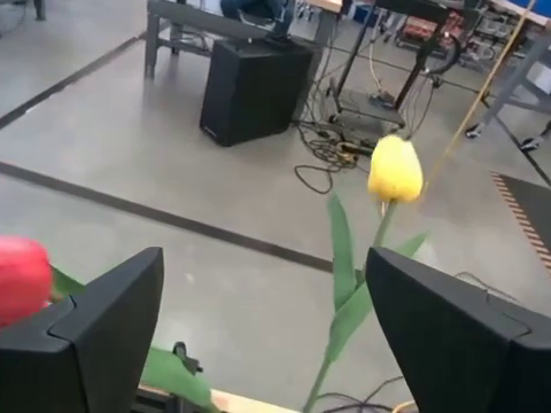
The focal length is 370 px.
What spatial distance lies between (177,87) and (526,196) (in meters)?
2.68

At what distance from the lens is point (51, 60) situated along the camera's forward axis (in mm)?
2549

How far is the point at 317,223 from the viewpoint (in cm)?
198.6

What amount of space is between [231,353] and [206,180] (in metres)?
0.98

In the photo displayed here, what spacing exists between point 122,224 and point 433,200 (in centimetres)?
191.7

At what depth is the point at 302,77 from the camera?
7.781ft

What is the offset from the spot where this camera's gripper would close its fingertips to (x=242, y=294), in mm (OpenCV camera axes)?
(-135, 336, 1399)

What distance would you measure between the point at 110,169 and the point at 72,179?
0.20 metres

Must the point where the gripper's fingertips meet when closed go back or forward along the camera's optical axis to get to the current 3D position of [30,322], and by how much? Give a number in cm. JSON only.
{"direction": "back", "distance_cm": 5.0}

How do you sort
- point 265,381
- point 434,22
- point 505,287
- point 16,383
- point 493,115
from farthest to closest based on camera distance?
point 493,115
point 434,22
point 505,287
point 265,381
point 16,383

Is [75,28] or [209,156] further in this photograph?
[75,28]

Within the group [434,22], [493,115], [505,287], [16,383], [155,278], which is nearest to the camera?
[16,383]

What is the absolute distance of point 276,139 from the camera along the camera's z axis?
2531mm

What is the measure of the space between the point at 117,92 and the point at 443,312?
274.0 cm

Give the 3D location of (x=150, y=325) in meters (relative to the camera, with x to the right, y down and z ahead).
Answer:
(-0.032, 0.030, 0.092)

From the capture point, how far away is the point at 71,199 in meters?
1.62

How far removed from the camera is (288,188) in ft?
7.04

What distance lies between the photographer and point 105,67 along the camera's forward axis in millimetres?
2674

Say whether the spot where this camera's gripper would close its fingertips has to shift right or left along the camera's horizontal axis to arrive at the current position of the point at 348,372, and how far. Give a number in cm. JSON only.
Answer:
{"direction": "right", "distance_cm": 26.2}

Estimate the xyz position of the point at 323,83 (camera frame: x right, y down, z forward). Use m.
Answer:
(0.425, -1.122, 3.442)

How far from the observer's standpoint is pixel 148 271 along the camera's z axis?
0.09m

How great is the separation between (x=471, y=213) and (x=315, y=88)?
1.62 meters

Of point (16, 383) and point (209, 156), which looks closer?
point (16, 383)

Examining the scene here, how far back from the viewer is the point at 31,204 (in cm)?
152.8

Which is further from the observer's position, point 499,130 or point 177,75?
point 499,130

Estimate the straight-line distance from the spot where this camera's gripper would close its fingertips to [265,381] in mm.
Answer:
1292

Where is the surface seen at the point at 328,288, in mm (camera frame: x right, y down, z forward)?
(229, 359, 1668)
